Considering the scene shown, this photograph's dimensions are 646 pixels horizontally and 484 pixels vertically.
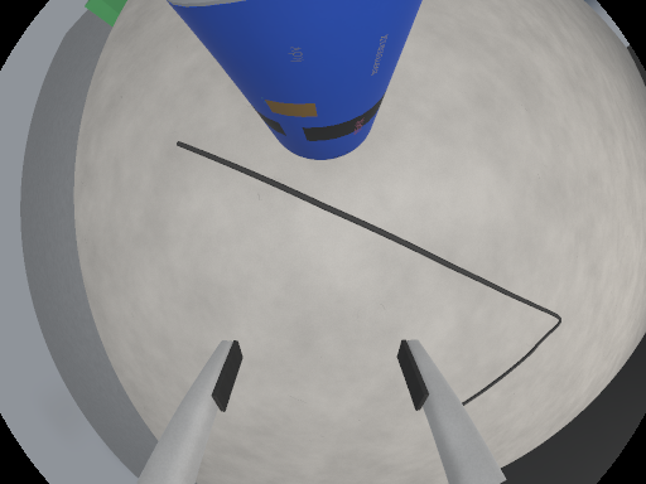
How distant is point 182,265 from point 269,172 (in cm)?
9.6

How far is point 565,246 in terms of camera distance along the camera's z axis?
0.129 m

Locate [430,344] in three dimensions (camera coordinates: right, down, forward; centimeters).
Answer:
(8.1, 7.7, 14.5)

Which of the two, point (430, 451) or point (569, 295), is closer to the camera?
point (569, 295)

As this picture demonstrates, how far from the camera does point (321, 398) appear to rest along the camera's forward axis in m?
0.154

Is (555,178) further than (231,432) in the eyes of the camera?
No

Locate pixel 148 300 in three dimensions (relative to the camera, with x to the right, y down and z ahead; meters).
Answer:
(-0.154, 0.052, 0.154)

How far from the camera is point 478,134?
0.127m

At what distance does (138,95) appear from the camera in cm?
13.6

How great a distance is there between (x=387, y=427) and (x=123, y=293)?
283 mm

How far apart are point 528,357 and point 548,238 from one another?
12.1 centimetres

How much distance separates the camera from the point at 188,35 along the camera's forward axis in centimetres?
12.7

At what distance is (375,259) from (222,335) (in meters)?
0.126

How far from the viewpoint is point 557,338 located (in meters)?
0.139

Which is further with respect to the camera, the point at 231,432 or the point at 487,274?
the point at 231,432

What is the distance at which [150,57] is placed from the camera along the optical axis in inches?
5.14

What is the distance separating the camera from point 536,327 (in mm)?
139
